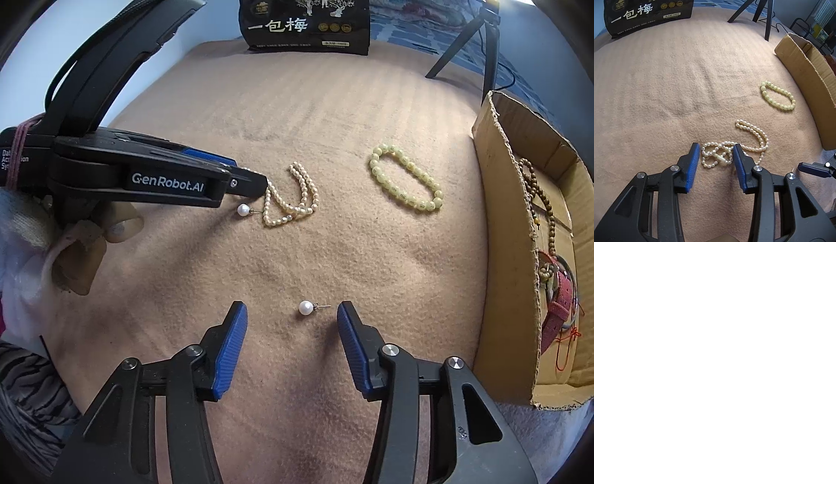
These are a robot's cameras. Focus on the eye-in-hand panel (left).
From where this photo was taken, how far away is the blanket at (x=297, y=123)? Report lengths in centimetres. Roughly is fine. That's 20 centimetres.
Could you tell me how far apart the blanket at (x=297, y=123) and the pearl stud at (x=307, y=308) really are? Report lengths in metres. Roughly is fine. Around 0.17 metres, point to point.
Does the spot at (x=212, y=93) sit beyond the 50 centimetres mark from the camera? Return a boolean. False
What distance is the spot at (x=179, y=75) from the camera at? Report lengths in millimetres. 342 millimetres or so.
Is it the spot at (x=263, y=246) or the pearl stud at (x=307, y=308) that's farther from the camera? It's the spot at (x=263, y=246).
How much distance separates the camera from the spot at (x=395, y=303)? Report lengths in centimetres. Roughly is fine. Around 13 centimetres.
